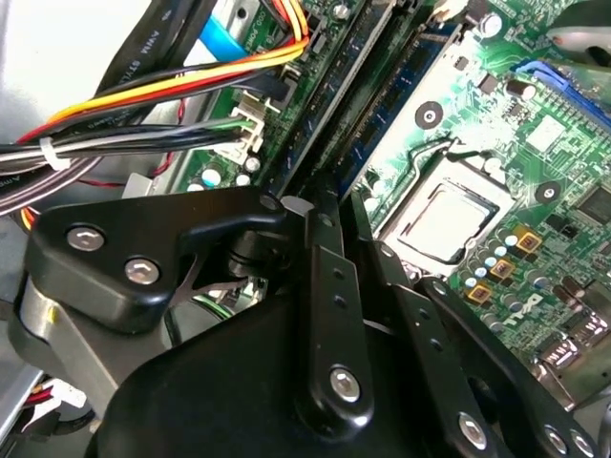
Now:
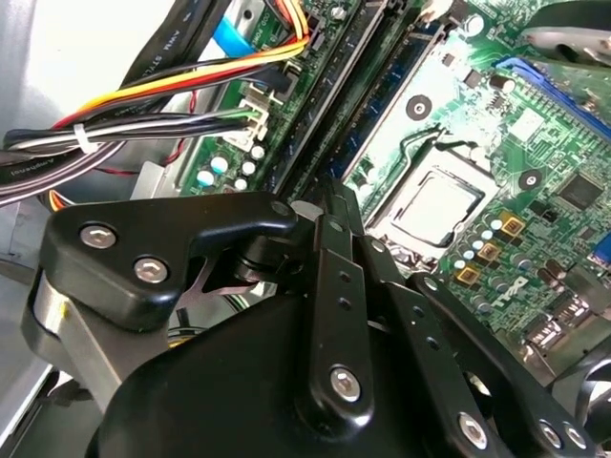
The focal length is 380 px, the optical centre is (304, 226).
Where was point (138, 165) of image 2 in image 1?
[125, 176]
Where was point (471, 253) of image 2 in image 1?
[483, 270]
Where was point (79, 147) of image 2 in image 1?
[48, 164]
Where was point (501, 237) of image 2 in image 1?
[515, 252]
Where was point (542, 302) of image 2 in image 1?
[557, 320]
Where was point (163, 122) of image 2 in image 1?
[145, 135]
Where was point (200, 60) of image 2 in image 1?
[185, 65]
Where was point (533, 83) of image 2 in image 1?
[554, 89]
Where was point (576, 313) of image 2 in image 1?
[593, 332]
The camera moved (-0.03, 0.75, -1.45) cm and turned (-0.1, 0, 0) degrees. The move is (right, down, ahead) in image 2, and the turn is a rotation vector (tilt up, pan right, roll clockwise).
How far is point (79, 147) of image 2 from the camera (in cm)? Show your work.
Match in image 1: (48, 164)
Lens distortion: small
Corrected for the turn = (48, 164) rotated by (0.1, 0, 0) degrees = (48, 163)
Shift in x = 48 − 79 = -31 px
Pixels from centre = 48 − 304 = -256 px
Depth = (focal length × move right − pixels from centre × move ahead) ÷ shift = (380 × (-0.03) − (-256) × (-1.45)) ÷ (-31) = (-11.4 − 371.2) ÷ (-31) = -382.6 ÷ (-31) = 12.3 cm
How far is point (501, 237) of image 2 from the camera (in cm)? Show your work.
Match in image 1: (515, 252)
Lens distortion: small
Corrected for the turn = (515, 252) rotated by (0.1, 0, 0) degrees = (515, 251)
Shift in x = 515 − 501 = 14 px
Pixels from centre = 515 − 304 = 211 px
Depth = (focal length × move right − pixels from centre × move ahead) ÷ shift = (380 × (-0.03) − 211 × (-1.45)) ÷ 14 = (-11.4 − (-305.95)) ÷ 14 = 294.55 ÷ 14 = 21.0 cm
